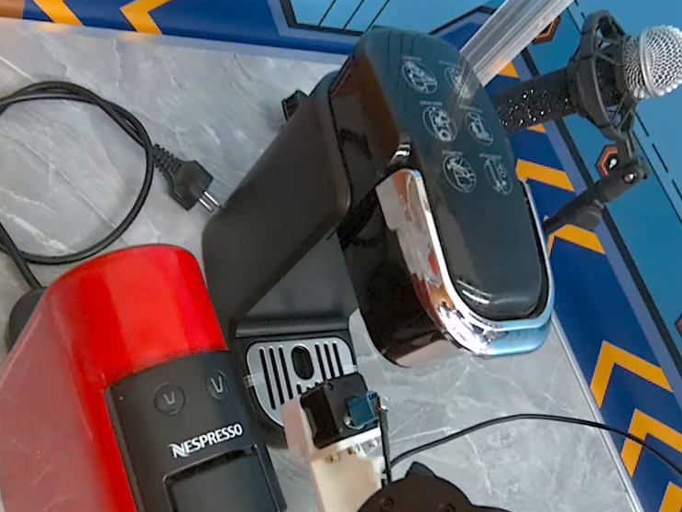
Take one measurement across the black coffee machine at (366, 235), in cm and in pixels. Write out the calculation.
True size: about 17.4 cm
Endpoints: (316, 87), (411, 365)
Apparent size = sqrt((411 - 316)^2 + (365 - 87)^2) = 294 px
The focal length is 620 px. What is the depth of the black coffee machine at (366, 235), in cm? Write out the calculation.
Distance = focal length * true size / apparent size = 620 * 17.4 / 294 = 36.7 cm
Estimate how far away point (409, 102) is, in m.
0.35
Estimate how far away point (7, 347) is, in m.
0.42
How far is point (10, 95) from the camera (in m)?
0.49
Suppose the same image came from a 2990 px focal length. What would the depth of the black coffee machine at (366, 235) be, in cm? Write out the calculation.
Distance = focal length * true size / apparent size = 2990 * 17.4 / 294 = 177.0 cm
